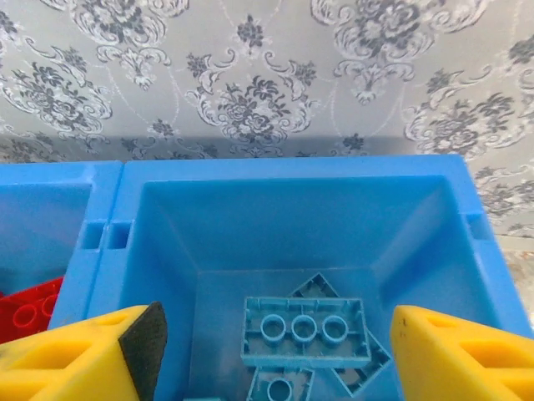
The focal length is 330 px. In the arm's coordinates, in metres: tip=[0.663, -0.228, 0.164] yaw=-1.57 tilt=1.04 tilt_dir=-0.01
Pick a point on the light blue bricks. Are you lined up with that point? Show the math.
Light blue bricks: pixel (304, 330)
Spot straight below the gripper: (270, 367)
Gap right in the picture: about 0.018 m
Gap up in the picture: about 0.018 m
Picture right, in the arm's axes = (cos(yaw), sin(yaw)) = (cos(-1.57), sin(-1.57)) = (0.001, -1.000)
Picture up, in the arm's axes = (-sin(yaw), cos(yaw)) = (1.000, 0.001)
Move = gap right * picture right + gap up * picture up = 0.018 * (0.001, -1.000) + 0.018 * (1.000, 0.001) = (0.018, -0.018) m
New position = tip + move = (0.663, -0.228) + (0.018, -0.018) = (0.681, -0.246) m
Distance to move = sqrt(0.018^2 + (-0.018)^2) = 0.025 m
Lined up (within 0.02 m)? 0.025 >= 0.02, so no
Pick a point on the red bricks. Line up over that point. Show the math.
Red bricks: pixel (25, 313)
Spot straight below the gripper: (270, 367)
Gap right in the picture: about -0.149 m
Gap up in the picture: about 0.029 m
Picture right, in the arm's axes = (cos(yaw), sin(yaw)) = (cos(-1.57), sin(-1.57)) = (0.001, -1.000)
Picture up, in the arm's axes = (-sin(yaw), cos(yaw)) = (1.000, 0.001)
Move = gap right * picture right + gap up * picture up = -0.149 * (0.001, -1.000) + 0.029 * (1.000, 0.001) = (0.029, 0.149) m
New position = tip + move = (0.663, -0.228) + (0.029, 0.149) = (0.692, -0.079) m
Distance to move = sqrt(0.029^2 + 0.149^2) = 0.152 m
Lined up already (within 0.02 m)? 0.152 >= 0.02, so no
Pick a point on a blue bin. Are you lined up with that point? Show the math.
Blue bin: pixel (292, 167)
Spot straight below the gripper: (270, 367)
Gap right in the picture: about 0.008 m
Gap up in the picture: about 0.069 m
Picture right, in the arm's axes = (cos(yaw), sin(yaw)) = (cos(-1.57), sin(-1.57)) = (0.001, -1.000)
Picture up, in the arm's axes = (-sin(yaw), cos(yaw)) = (1.000, 0.001)
Move = gap right * picture right + gap up * picture up = 0.008 * (0.001, -1.000) + 0.069 * (1.000, 0.001) = (0.069, -0.008) m
New position = tip + move = (0.663, -0.228) + (0.069, -0.008) = (0.732, -0.236) m
Distance to move = sqrt(0.069^2 + (-0.008)^2) = 0.069 m
Lined up (within 0.02 m)? 0.069 >= 0.02, so no
